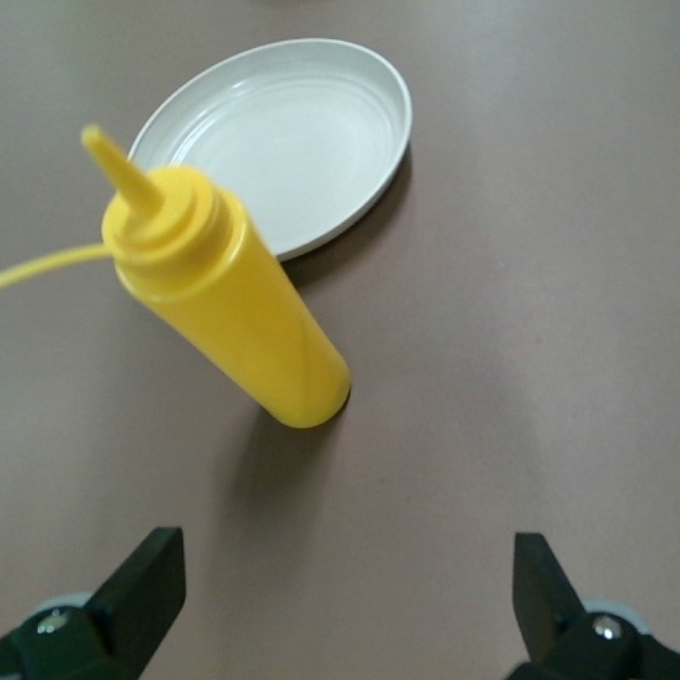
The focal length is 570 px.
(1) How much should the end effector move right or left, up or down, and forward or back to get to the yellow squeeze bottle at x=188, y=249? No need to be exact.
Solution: Travel 0.05 m to the left, 0.09 m up and 0.02 m forward.
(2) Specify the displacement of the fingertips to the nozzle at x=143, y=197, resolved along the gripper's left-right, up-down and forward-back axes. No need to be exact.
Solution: The move is 0.06 m to the left, 0.10 m up and 0.01 m forward.
